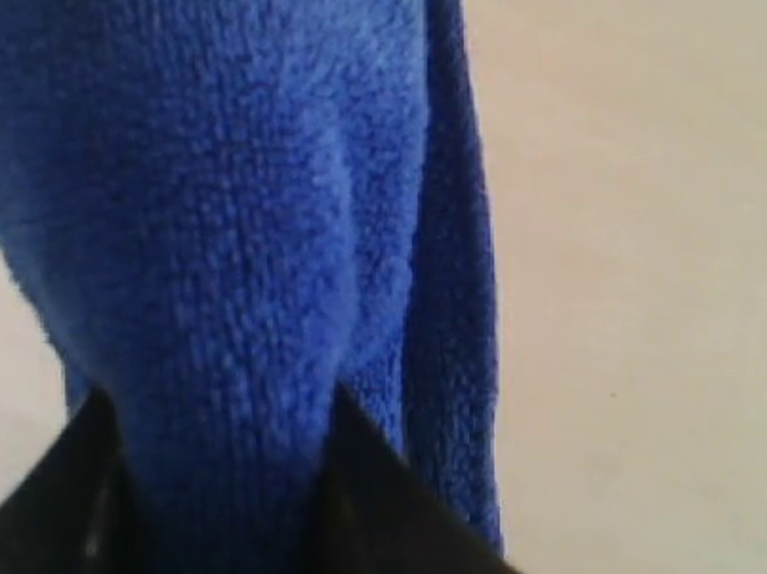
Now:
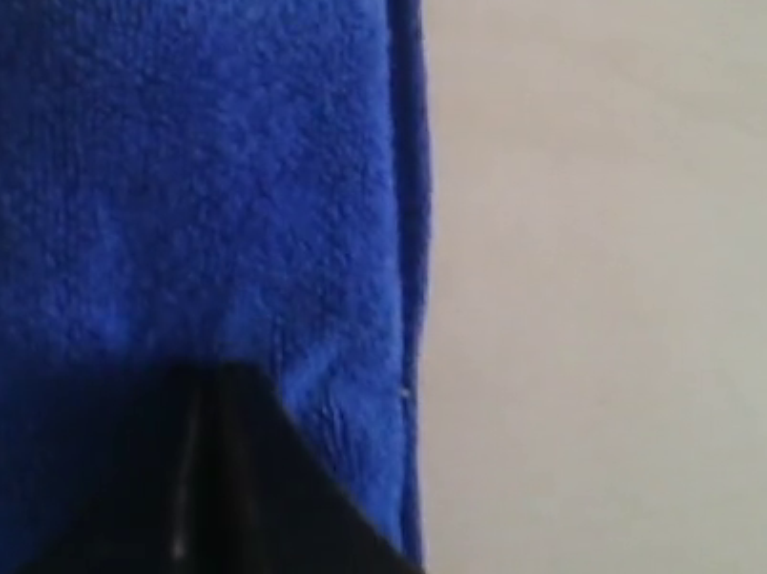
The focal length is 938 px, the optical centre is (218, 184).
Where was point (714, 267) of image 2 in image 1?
[759, 217]
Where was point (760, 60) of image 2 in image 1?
out of view
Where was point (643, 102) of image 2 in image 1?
[735, 103]
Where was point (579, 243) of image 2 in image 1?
[674, 183]
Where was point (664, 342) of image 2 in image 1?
[716, 257]
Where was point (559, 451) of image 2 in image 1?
[635, 309]
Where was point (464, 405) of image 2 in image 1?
[581, 268]
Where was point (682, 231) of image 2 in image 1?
[742, 190]
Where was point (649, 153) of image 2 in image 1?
[732, 136]
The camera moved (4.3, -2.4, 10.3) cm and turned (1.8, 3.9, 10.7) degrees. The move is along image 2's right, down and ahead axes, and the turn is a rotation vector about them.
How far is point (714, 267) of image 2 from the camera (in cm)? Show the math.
In image 1: (759, 217)
Lens distortion: small
Without the rotation = (759, 217) rotated by (-1.8, -3.9, -10.7) degrees = (677, 153)
Shift in y = 153 - 267 = -114 px
Pixels from centre = 153 - 184 = -31 px
Depth = (focal length * move down - pixels from centre * move ahead) / shift = (938 * (-2.4) - (-31) * 10.3) / (-114) = (-2251.2 - (-319.3)) / (-114) = -1931.9 / (-114) = 16.9 cm
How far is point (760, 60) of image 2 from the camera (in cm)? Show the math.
In image 1: out of view, so can't triangulate
Depth by eye ~ 17.2 cm
